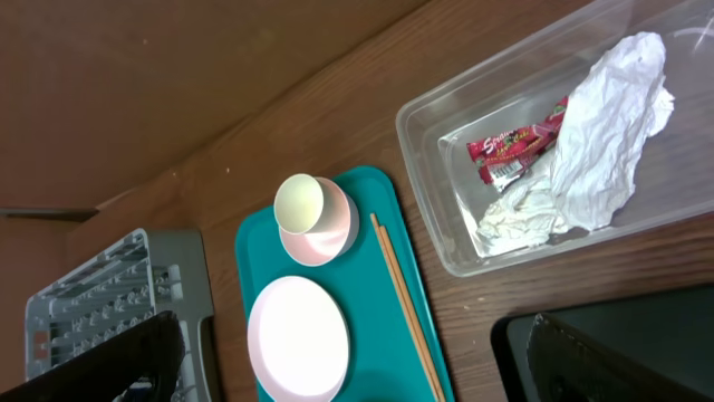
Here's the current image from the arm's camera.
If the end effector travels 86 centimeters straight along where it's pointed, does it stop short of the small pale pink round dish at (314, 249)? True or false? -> false
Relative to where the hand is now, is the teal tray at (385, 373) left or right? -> right
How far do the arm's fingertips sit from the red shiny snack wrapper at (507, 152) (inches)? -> 13.3 inches
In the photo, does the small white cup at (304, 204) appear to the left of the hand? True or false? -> true
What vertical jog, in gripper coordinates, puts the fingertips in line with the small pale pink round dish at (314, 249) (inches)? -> down 7.7 inches
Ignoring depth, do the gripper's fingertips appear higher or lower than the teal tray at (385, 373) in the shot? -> higher
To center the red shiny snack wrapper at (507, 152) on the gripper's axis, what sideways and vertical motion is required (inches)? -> right 6.3 inches, then down 1.6 inches
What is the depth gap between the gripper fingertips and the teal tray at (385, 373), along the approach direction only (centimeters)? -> 25.7 centimeters
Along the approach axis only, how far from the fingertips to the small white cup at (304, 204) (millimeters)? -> 341 millimeters
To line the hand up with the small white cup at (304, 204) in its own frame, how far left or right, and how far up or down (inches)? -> left 2.6 inches, then down 4.9 inches
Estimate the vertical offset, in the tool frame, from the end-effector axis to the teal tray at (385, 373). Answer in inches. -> down 12.8 inches
